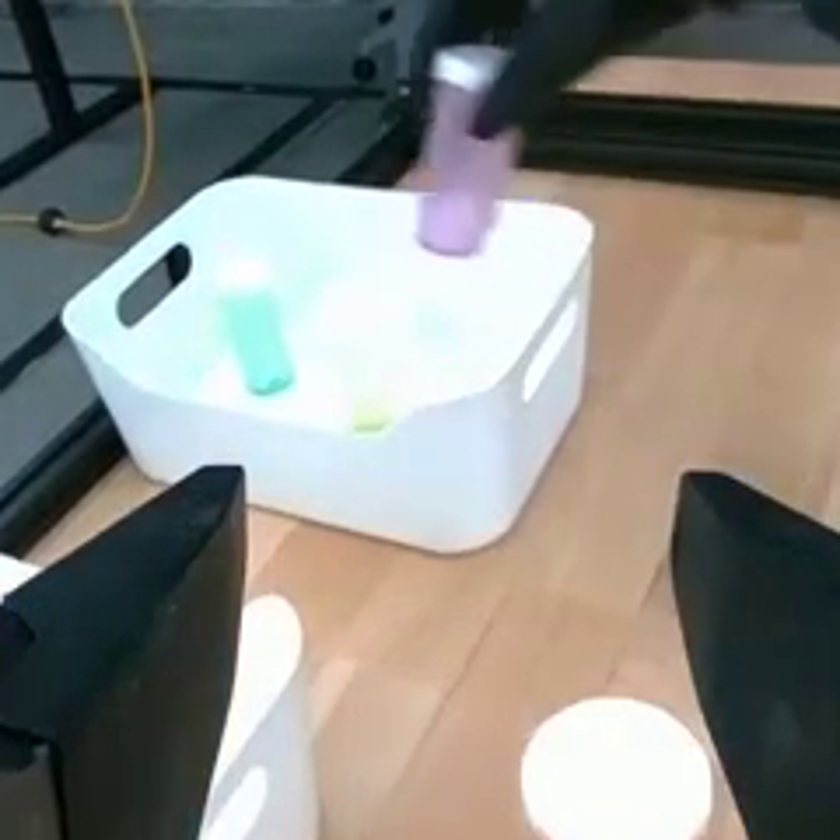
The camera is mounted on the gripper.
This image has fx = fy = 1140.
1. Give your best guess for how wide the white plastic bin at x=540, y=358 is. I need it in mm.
Something like 212mm.
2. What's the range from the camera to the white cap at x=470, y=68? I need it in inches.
It's 13.4in away.
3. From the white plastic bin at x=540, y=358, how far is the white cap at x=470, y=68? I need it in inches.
Looks like 5.3in.
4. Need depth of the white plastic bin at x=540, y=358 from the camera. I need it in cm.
43.5cm, roughly.
